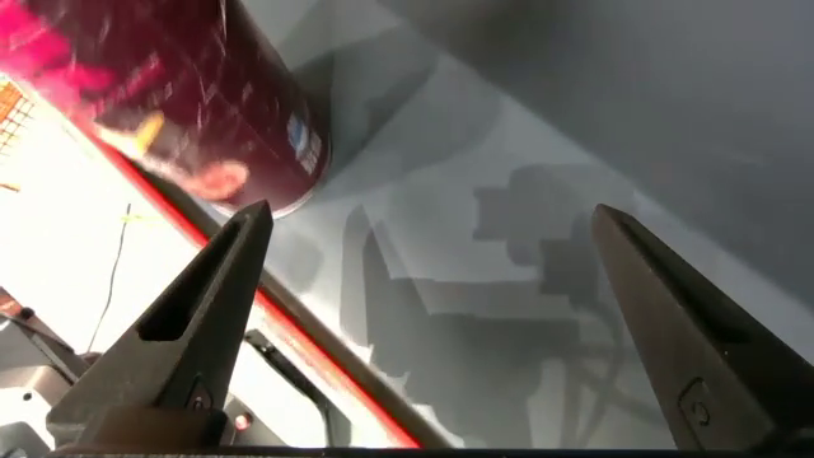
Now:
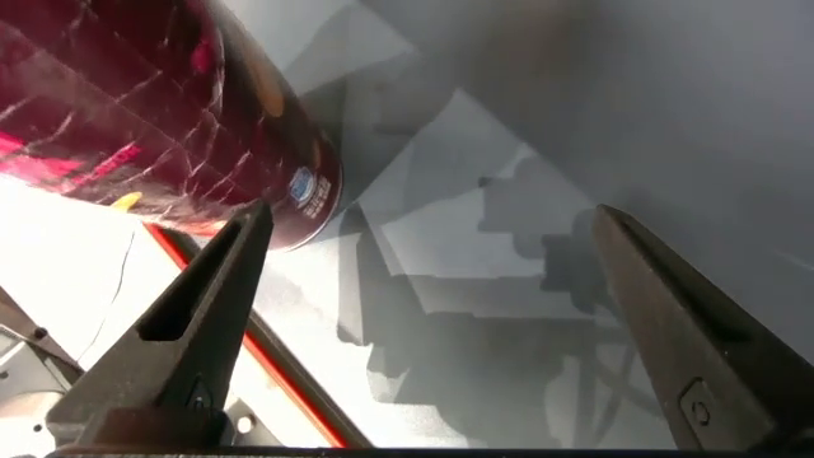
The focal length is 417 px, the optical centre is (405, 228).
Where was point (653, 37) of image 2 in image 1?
[618, 7]
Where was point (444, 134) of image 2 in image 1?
[429, 100]
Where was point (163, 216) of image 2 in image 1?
[176, 160]
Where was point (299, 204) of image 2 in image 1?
[296, 154]
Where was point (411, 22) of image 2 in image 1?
[394, 0]
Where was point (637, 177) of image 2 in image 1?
[609, 133]
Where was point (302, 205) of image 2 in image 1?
[299, 156]
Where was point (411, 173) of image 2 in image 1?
[399, 137]
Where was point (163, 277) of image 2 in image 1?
[165, 246]
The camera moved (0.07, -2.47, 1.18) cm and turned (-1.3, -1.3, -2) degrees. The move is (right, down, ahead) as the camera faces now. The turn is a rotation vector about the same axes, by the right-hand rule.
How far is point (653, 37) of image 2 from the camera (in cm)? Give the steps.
Match in image 1: (618, 7)
Lens distortion: small
Corrected for the turn = (618, 7) rotated by (1.3, 1.3, 2) degrees = (641, 0)
Parallax in y = 0 - 37 = -37 px
Pixels from centre = 0 - 228 = -228 px
Depth = (focal length * move down - pixels from centre * move ahead) / parallax = (417 * (-2.47) - (-228) * 1.18) / (-37) = (-1029.99 - (-269.04)) / (-37) = -760.95 / (-37) = 20.6 cm
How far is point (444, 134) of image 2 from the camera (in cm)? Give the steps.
Match in image 1: (429, 100)
Lens distortion: small
Corrected for the turn = (429, 100) rotated by (1.3, 1.3, 2) degrees = (443, 90)
Parallax in y = 90 - 134 = -44 px
Pixels from centre = 90 - 228 = -138 px
Depth = (focal length * move down - pixels from centre * move ahead) / parallax = (417 * (-2.47) - (-138) * 1.18) / (-44) = (-1029.99 - (-162.84)) / (-44) = -867.15 / (-44) = 19.7 cm
